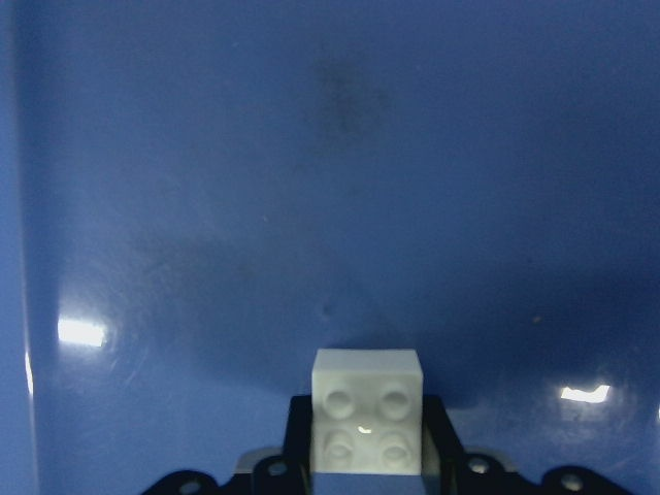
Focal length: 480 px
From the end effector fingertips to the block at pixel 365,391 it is 0.03 m.
